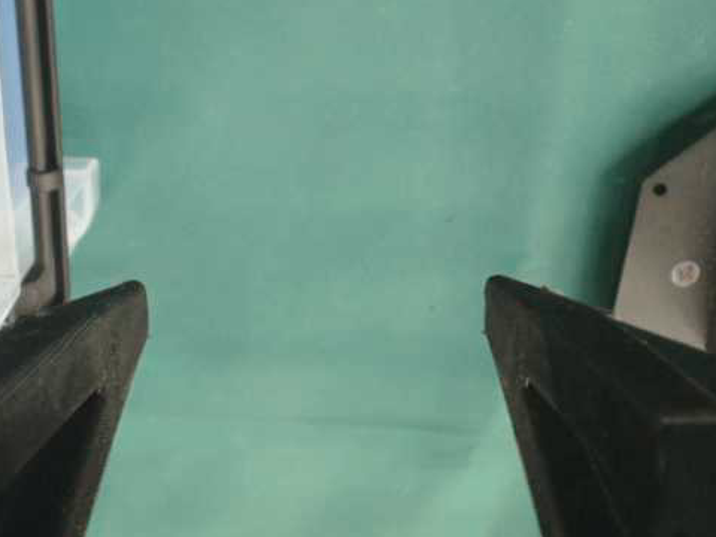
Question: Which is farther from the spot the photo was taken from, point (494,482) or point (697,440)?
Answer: point (494,482)

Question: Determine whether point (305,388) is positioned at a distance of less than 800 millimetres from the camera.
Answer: yes

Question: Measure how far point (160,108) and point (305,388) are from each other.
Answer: ~136 millimetres

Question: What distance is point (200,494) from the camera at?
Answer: ~441 millimetres

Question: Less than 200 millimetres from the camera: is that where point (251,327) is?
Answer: no

